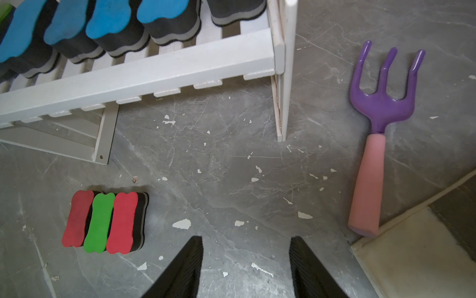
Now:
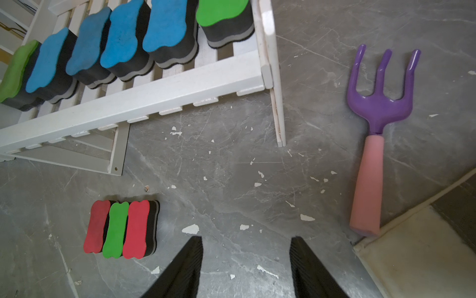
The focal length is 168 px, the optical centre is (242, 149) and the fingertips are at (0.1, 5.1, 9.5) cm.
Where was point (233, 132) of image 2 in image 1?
[231, 124]
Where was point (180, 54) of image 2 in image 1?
[181, 29]
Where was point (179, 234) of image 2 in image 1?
[169, 229]
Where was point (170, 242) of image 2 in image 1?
[159, 237]
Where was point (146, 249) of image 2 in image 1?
[133, 244]
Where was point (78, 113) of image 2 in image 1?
[58, 89]
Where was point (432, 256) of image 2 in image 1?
[428, 257]
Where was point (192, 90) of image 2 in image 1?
[193, 69]
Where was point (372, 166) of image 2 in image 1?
[373, 165]
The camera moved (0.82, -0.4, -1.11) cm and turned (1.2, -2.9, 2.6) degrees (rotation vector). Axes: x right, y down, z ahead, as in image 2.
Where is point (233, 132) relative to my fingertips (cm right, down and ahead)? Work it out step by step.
In image 1: (231, 124)
Lens distortion: small
With the camera's turn undone = (231, 124) rotated by (-1.2, 2.9, -2.6) degrees = (238, 128)
Disparity in x = 238 - 233 = 5 px, too small to triangulate
Depth by eye ≈ 26.0 cm
Right of the camera = (x - centre x) × depth / focal length = (233 - 242) × 26.0 / 168 = -1.4 cm
Down from the camera = (y - centre y) × depth / focal length = (132 - 149) × 26.0 / 168 = -2.6 cm
From the fingertips = (right, down, depth) - fingertips = (-1.4, -2.6, 26.0) - (0.1, 5.1, 9.5) = (-1.5, -7.7, 16.5) cm
Is that point where the fingertips would close? no
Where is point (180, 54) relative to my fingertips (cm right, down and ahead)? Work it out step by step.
In image 1: (181, 29)
Lens distortion: small
With the camera's turn undone = (181, 29) rotated by (-1.2, 2.9, -2.6) degrees = (186, 39)
Disparity in y = 39 - 54 = -15 px
Pixels from centre = 39 - 149 = -110 px
Depth = (focal length × move down - pixels from centre × move ahead) / disparity = (168 × (-0.4) - (-110) × (-1.11)) / (-15) = (-67.2 - 122.1) / (-15) = -189.3 / (-15) = 12.6 cm
Right of the camera ≈ -4.7 cm
Down from the camera ≈ -6.7 cm
From the fingertips = (right, down, depth) - fingertips = (-4.7, -6.7, 12.6) - (0.1, 5.1, 9.5) = (-4.8, -11.8, 3.1) cm
Is that point where the fingertips would close? no
